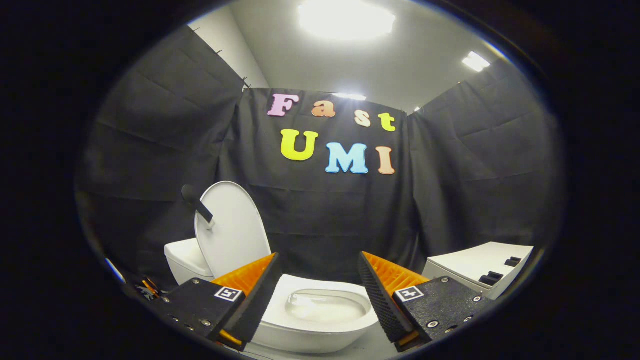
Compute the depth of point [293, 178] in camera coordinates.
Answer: 4.2 feet
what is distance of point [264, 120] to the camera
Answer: 4.2 feet
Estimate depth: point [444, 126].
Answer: 3.7 feet
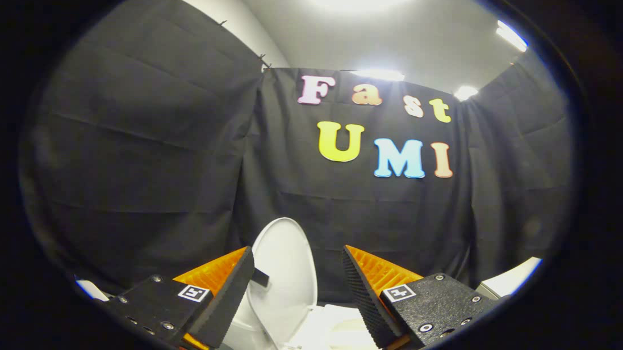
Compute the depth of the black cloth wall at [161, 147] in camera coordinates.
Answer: 1.9 feet
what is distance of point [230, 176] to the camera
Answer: 3.2 feet
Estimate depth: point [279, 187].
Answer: 3.7 feet
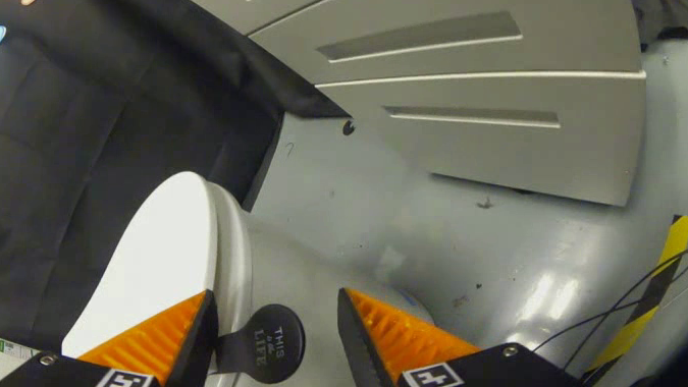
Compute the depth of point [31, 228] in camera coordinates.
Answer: 2.3 feet
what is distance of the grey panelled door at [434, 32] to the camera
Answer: 0.7 feet
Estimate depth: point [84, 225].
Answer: 2.7 feet
